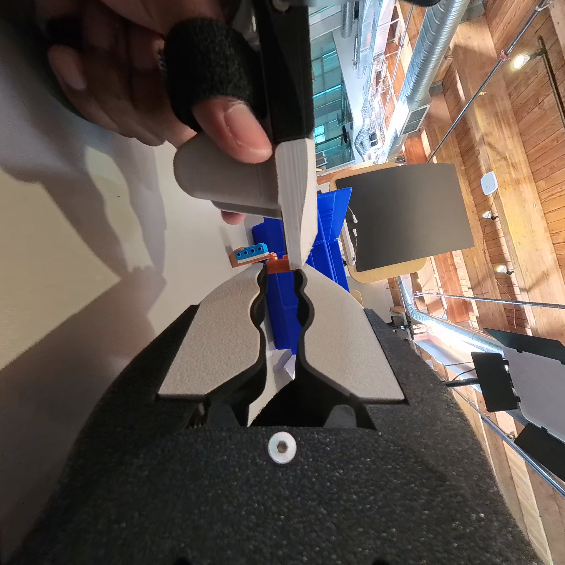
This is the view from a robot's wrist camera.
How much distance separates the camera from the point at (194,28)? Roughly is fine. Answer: 8 centimetres
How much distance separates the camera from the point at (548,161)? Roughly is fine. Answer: 265 centimetres
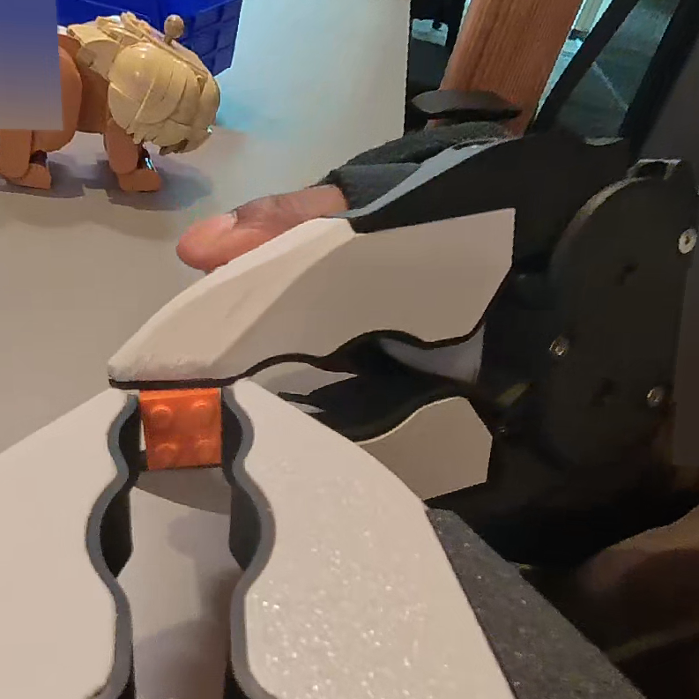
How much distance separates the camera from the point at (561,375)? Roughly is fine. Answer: 19 centimetres
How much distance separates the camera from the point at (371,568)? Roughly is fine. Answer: 9 centimetres
